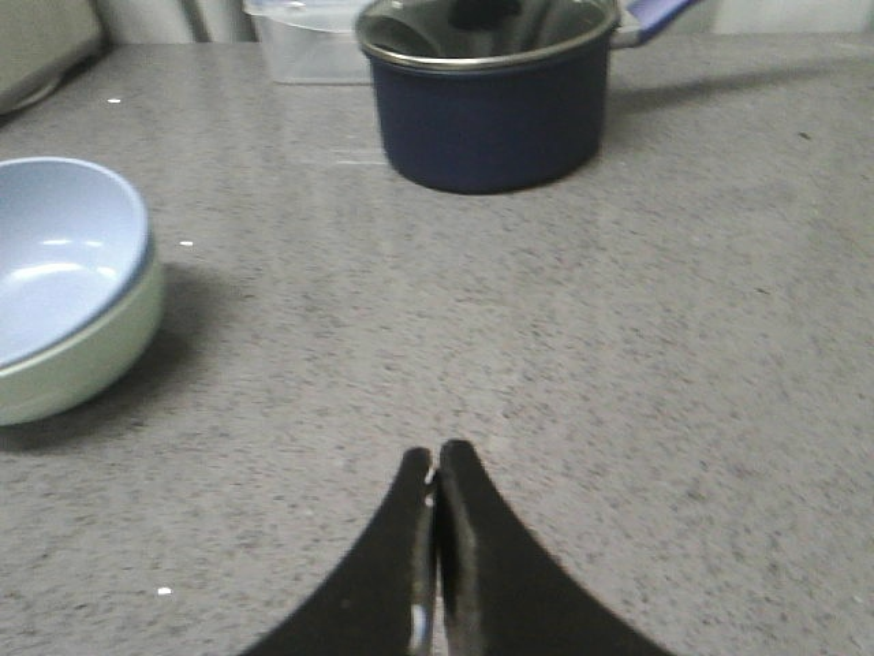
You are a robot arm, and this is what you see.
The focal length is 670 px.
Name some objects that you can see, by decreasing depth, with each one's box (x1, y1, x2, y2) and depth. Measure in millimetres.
clear plastic container: [244, 0, 370, 83], 570 mm
dark blue pot: [370, 34, 609, 193], 405 mm
light green bowl: [0, 249, 164, 426], 288 mm

